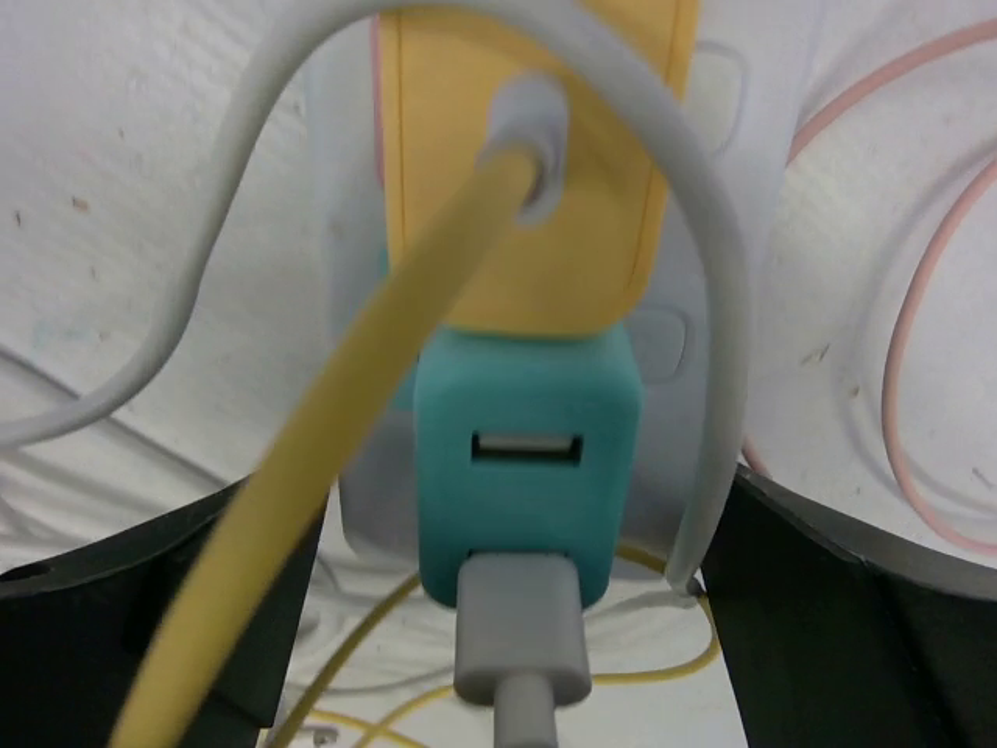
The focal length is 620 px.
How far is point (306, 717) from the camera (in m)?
0.22
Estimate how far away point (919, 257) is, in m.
0.13
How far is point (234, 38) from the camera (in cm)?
11.9
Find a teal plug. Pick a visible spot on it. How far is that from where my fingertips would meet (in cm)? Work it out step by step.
Where the fingertips would meet: pixel (505, 457), depth ~ 14.9 cm
Teal plug: pixel (524, 421), depth ~ 8.5 cm
Forward = object depth - fingertip depth = 8.5 - 14.9 = -6.4 cm
Right of the fingertips ~ 0.3 cm
Down from the fingertips ~ -1.3 cm
Distance = sqrt(forward**2 + right**2 + down**2) = sqrt((-6.4)**2 + 0.3**2 + (-1.3)**2) = 6.5 cm
